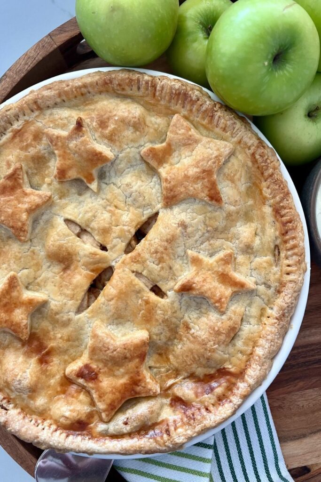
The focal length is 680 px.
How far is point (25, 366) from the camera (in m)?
0.49
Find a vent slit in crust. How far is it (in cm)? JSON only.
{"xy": [95, 289], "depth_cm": 51.5}
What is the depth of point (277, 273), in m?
0.51
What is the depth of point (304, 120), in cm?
53.1
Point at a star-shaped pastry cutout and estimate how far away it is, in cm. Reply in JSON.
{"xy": [113, 369], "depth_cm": 49.2}
